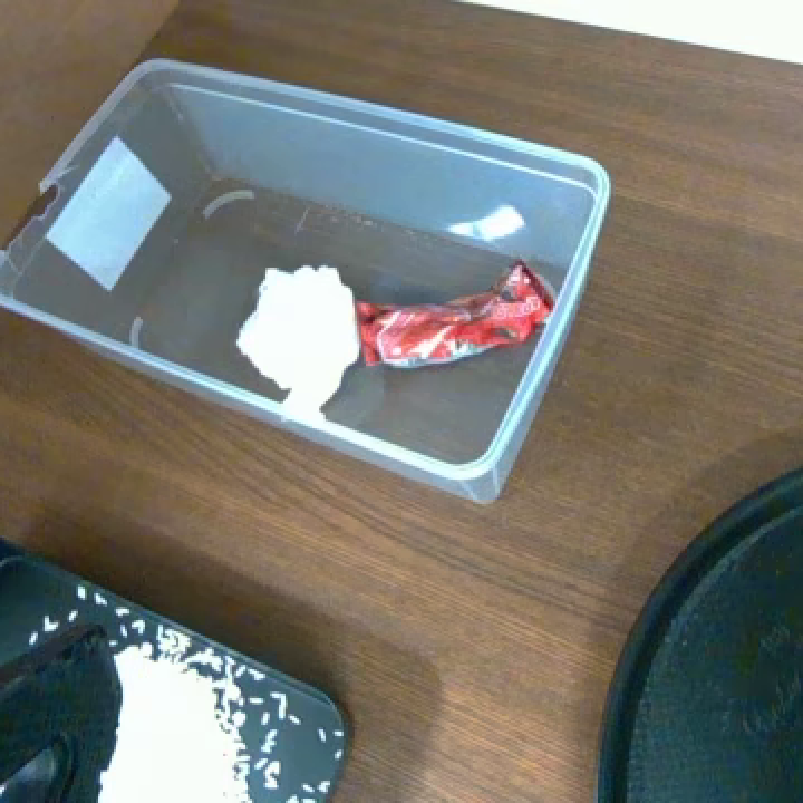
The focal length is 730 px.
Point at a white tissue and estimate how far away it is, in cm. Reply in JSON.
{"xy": [297, 342], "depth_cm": 44.4}
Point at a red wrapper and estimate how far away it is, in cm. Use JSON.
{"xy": [431, 333], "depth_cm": 43.2}
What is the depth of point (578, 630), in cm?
38.4
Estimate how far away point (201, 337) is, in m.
0.48
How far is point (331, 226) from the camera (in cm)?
50.3
